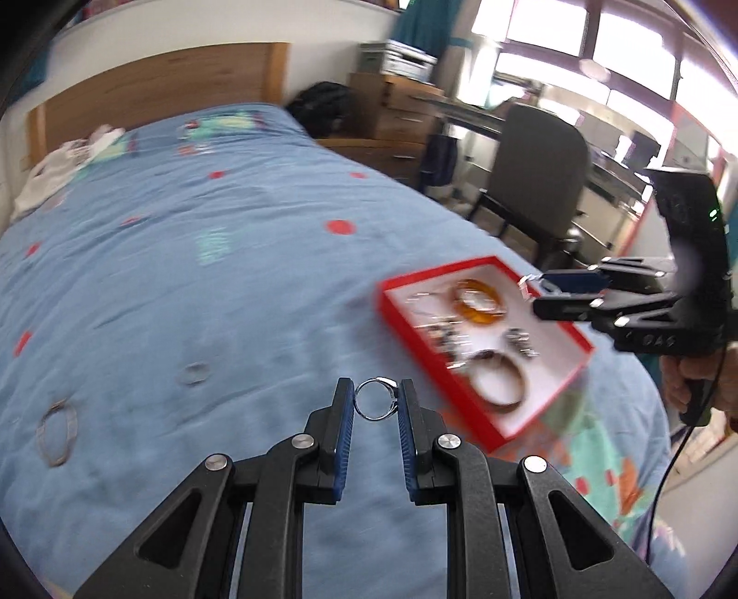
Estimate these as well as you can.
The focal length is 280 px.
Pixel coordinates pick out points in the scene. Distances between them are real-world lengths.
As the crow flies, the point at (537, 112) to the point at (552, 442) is 101 cm.
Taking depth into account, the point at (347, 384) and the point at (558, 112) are 188 cm apart.
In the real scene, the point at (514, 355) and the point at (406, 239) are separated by 24 cm, point to point.
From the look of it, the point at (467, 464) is 7 cm from the camera.
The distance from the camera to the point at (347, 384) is 11 cm.
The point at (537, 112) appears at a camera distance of 67 cm.
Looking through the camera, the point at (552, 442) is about 22 cm away.
